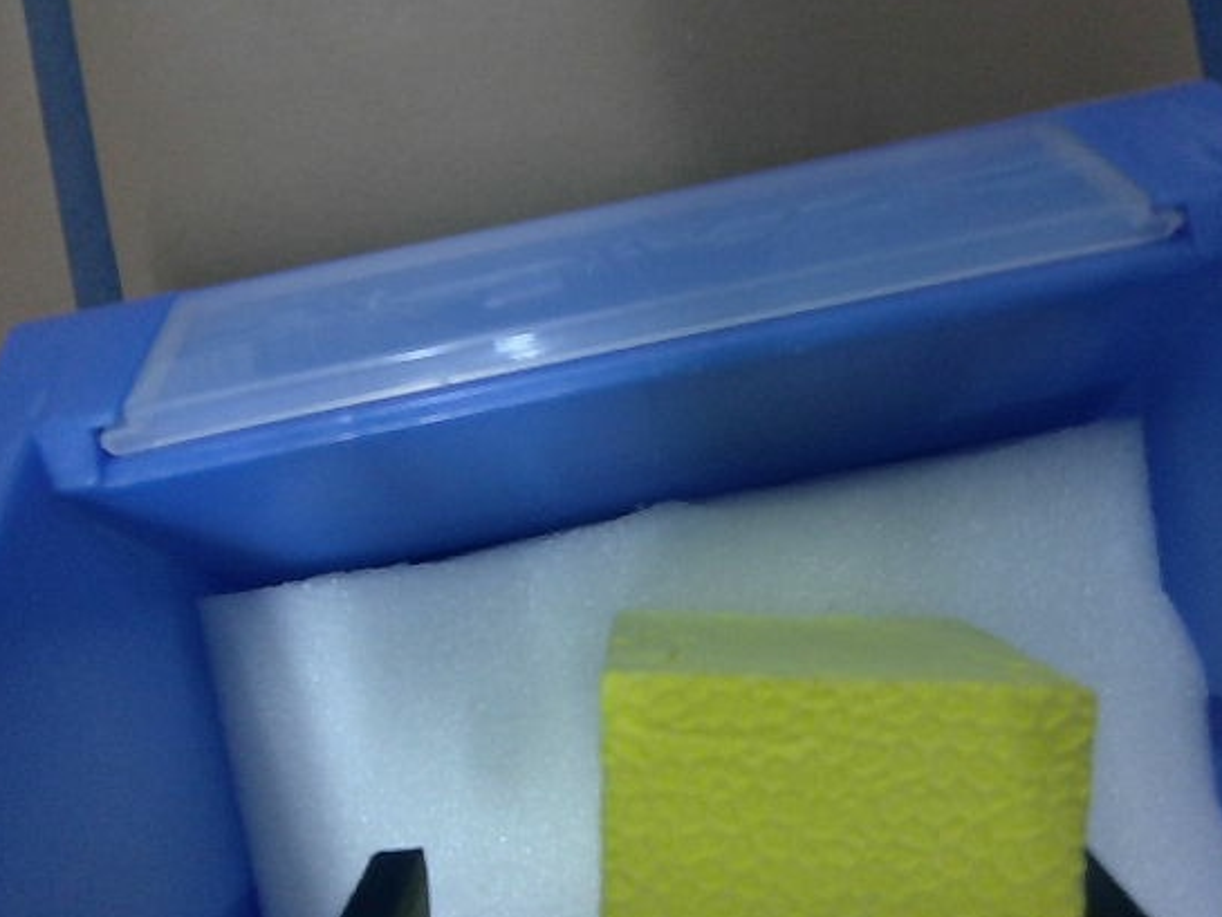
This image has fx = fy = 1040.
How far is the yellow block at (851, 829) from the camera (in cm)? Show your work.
Real size ≈ 5.7 cm
Edges: (602, 826), (1086, 833)
Size in the image = √((1086 - 602)² + (833 - 826)²) = 484 px
Distance from the camera = focal length · real size / size in the image = 1040 · 5.7 / 484 = 12.2 cm
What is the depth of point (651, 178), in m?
0.218
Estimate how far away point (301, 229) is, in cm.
21.9
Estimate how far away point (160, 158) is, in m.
0.220
